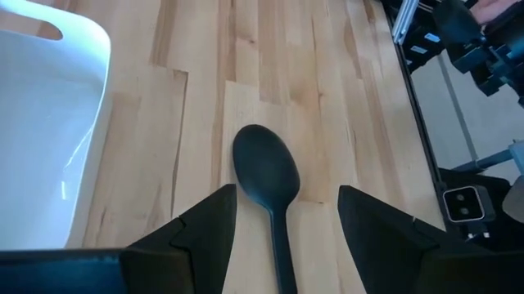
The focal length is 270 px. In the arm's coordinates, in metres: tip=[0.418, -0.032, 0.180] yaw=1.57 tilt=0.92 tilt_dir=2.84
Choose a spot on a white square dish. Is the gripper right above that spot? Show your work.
White square dish: pixel (49, 140)
Going straight down, the gripper lands at: (212, 251)
Gap right in the picture ≈ -0.152 m
Gap up in the picture ≈ 0.081 m
Picture right, in the arm's axes = (cos(yaw), sin(yaw)) = (cos(1.57), sin(1.57)) = (0.001, 1.000)
Picture up, in the arm's axes = (-sin(yaw), cos(yaw)) = (-1.000, 0.001)
Move = gap right × picture right + gap up × picture up = -0.152 × (0.001, 1.000) + 0.081 × (-1.000, 0.001) = (-0.081, -0.152) m
Target = tip + move = (0.418, -0.032) + (-0.081, -0.152) = (0.337, -0.184) m
Length of the move = √((-0.081)² + (-0.152)²) = 0.172 m
Lined up (within 0.02 m)? 0.172 ≥ 0.02, so no
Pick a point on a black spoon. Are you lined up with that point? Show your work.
Black spoon: pixel (268, 181)
Going straight down, the gripper lands at: (212, 251)
Gap right in the picture ≈ 0.046 m
Gap up in the picture ≈ 0.065 m
Picture right, in the arm's axes = (cos(yaw), sin(yaw)) = (cos(1.57), sin(1.57)) = (0.001, 1.000)
Picture up, in the arm's axes = (-sin(yaw), cos(yaw)) = (-1.000, 0.001)
Move = gap right × picture right + gap up × picture up = 0.046 × (0.001, 1.000) + 0.065 × (-1.000, 0.001) = (-0.065, 0.046) m
Target = tip + move = (0.418, -0.032) + (-0.065, 0.046) = (0.353, 0.014) m
Length of the move = √((-0.065)² + 0.046²) = 0.080 m
Lined up (within 0.02 m)? 0.080 ≥ 0.02, so no
